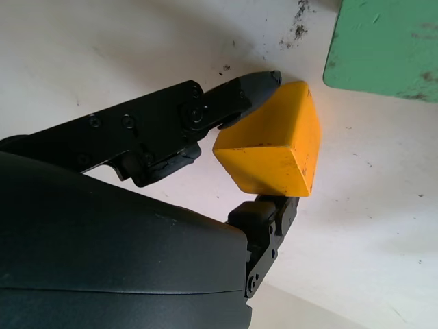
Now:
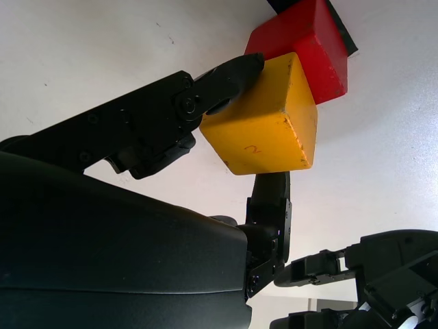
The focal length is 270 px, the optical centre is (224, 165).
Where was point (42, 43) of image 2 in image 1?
[221, 172]
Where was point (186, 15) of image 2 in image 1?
[395, 145]
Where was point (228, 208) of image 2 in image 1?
[413, 291]
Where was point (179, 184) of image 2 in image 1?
[348, 267]
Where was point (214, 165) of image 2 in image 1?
[402, 257]
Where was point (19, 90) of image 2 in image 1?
[193, 201]
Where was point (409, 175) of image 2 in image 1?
out of view
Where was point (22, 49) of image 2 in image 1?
[202, 177]
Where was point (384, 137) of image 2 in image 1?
out of view
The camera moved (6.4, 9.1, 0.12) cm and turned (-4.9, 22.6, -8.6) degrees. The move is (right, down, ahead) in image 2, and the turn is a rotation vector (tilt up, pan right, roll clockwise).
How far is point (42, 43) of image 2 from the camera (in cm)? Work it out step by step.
In image 1: (221, 172)
Lens distortion: small
With the camera's turn undone = (221, 172) rotated by (4.9, -22.6, 8.6) degrees = (109, 139)
Parallax in y = 139 - 43 = 96 px
Pixels from centre = 139 - 165 = -26 px
Depth = (focal length * move down - pixels from centre * move ahead) / parallax = (270 * 9.1 - (-26) * 0.12) / 96 = (2457 - (-3.12)) / 96 = 2460.12 / 96 = 25.6 cm
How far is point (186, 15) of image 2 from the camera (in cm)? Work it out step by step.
In image 1: (395, 145)
Lens distortion: small
With the camera's turn undone = (395, 145) rotated by (4.9, -22.6, 8.6) degrees = (274, 141)
Parallax in y = 141 - 15 = 126 px
Pixels from centre = 141 - 165 = -24 px
Depth = (focal length * move down - pixels from centre * move ahead) / parallax = (270 * 9.1 - (-24) * 0.12) / 126 = (2457 - (-2.88)) / 126 = 2459.88 / 126 = 19.5 cm
